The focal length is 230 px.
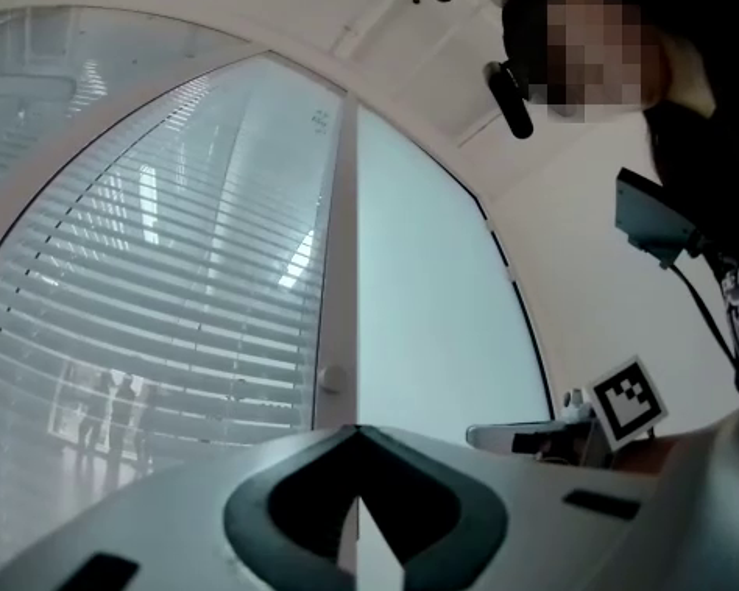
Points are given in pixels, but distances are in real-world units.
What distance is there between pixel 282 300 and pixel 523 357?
833 millimetres

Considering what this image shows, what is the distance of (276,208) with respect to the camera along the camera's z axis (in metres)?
0.337

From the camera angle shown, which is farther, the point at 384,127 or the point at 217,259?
the point at 384,127

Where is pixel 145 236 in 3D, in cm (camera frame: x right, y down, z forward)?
(-24.7, -7.0, 19.8)

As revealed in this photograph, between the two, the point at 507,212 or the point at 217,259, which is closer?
the point at 217,259

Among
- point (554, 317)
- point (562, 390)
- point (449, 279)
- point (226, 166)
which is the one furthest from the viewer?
point (554, 317)

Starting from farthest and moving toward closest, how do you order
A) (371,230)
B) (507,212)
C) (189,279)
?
(507,212) → (371,230) → (189,279)

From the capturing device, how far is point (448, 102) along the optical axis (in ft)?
6.430

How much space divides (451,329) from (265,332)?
1.340ft

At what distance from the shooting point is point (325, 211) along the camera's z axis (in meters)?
0.397

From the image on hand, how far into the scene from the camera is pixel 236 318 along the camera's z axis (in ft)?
0.754

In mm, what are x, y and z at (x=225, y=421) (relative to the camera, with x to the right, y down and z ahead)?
(-133, 116, 178)

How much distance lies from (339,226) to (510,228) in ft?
4.955

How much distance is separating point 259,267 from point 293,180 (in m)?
0.208

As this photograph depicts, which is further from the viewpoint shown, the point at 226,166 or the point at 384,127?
the point at 384,127

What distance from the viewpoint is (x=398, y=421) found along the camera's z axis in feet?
1.048

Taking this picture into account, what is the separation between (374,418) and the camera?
0.298m

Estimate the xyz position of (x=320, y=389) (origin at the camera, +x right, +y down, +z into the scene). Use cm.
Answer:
(-5.3, 10.2, 24.1)

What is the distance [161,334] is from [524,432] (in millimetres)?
363

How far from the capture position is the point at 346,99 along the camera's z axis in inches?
33.07

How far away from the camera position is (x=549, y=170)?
4.291ft

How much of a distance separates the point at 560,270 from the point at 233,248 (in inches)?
58.67

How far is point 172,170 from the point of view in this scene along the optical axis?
0.249 metres
